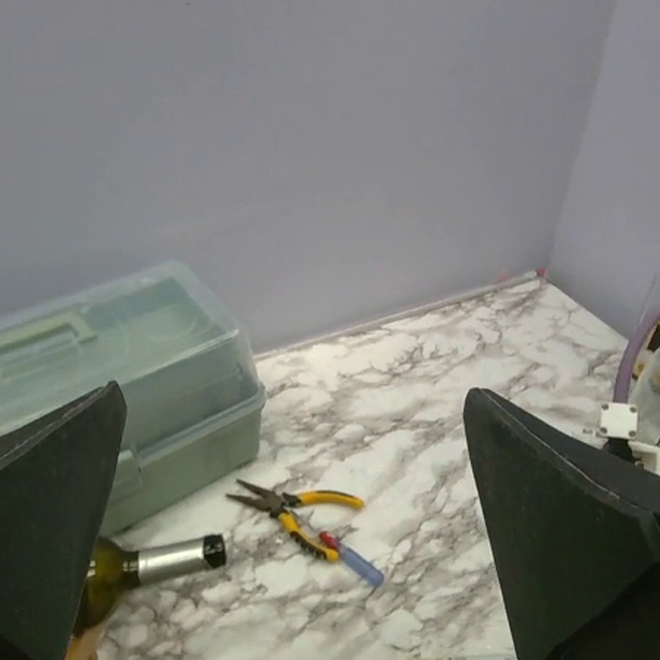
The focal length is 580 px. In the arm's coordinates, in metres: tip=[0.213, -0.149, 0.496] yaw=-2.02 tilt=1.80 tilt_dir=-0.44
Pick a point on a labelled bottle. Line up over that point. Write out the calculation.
Labelled bottle: pixel (118, 569)
Spot straight below the gripper: below the image
Gap right in the image ≈ -0.153 m
Gap up in the image ≈ 0.136 m
Image right, in the arm's axes = (cos(yaw), sin(yaw)) = (cos(-2.02), sin(-2.02)) = (-0.434, -0.901)
Image up, in the arm's axes = (-sin(yaw), cos(yaw)) = (0.901, -0.434)
Move = gap right × image right + gap up × image up = -0.153 × (-0.434, -0.901) + 0.136 × (0.901, -0.434) = (0.189, 0.079) m
Goal = tip + move = (0.213, -0.149) + (0.189, 0.079) = (0.402, -0.070) m
Length of the move = √(0.189² + 0.079²) = 0.205 m
Lined up before moving (within 0.02 m)? 0.205 ≥ 0.02, so no
